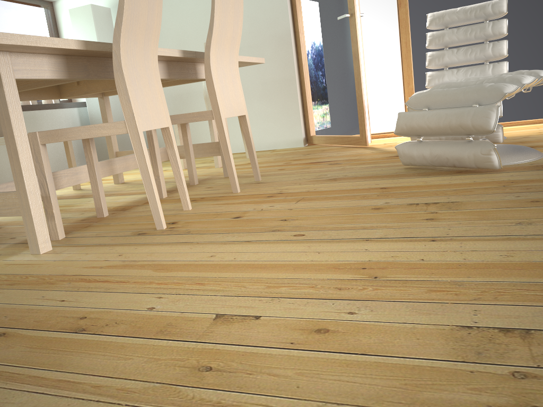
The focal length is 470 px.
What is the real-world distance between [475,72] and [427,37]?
1.61ft

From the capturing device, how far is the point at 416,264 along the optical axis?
115 centimetres

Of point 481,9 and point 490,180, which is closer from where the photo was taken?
point 490,180

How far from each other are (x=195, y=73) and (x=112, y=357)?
82.5 inches

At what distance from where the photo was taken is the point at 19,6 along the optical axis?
4.65 m

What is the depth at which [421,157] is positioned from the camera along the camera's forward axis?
2377mm

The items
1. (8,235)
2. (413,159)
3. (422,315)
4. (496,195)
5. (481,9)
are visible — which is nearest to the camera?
(422,315)

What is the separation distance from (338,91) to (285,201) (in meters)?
2.08

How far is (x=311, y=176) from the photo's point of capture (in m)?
2.67

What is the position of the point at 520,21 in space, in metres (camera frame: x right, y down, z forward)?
(1.98, -1.33, 3.74)

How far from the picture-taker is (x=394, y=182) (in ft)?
7.23

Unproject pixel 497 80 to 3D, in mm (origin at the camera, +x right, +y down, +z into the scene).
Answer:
(1095, -527, 2281)

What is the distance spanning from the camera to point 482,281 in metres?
1.01

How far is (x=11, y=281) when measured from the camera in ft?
4.69

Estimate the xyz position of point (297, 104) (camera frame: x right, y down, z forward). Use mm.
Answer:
(238, -783, 4342)

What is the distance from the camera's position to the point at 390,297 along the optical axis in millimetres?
989

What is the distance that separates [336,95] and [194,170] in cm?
160

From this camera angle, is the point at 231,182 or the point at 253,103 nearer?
the point at 231,182

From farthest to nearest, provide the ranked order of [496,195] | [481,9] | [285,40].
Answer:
[285,40], [481,9], [496,195]

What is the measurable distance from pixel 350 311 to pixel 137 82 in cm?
131

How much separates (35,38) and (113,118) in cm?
308

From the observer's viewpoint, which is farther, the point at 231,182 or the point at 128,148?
the point at 128,148

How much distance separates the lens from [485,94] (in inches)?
85.2
